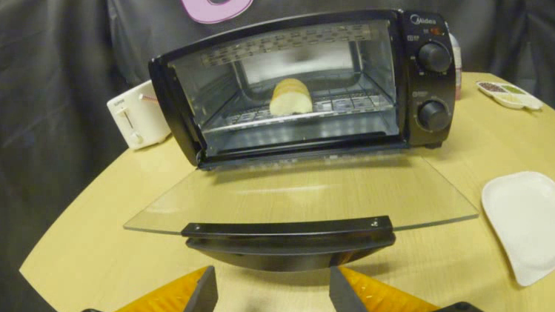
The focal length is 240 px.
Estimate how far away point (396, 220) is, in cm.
22.0
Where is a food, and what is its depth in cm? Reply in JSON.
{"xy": [290, 97], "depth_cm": 27.3}
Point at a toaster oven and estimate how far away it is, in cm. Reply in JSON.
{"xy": [427, 85], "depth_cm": 21.6}
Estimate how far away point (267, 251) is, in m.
0.147
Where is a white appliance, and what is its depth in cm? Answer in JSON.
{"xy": [137, 113], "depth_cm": 49.7}
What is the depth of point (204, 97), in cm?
32.1
